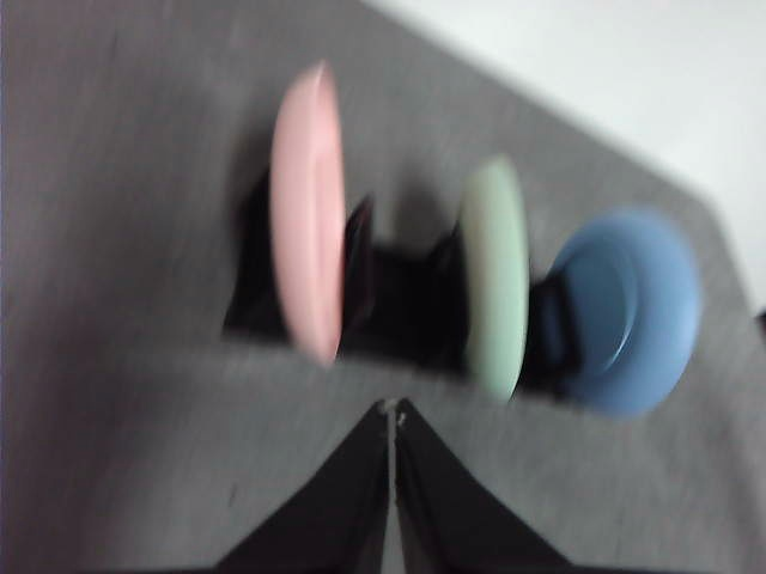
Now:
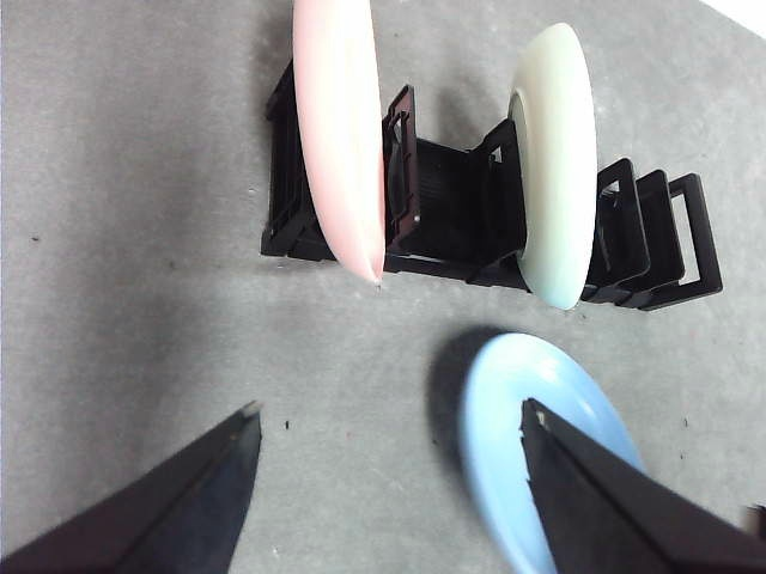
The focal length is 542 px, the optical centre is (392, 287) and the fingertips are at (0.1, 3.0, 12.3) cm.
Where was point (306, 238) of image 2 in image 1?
[267, 321]
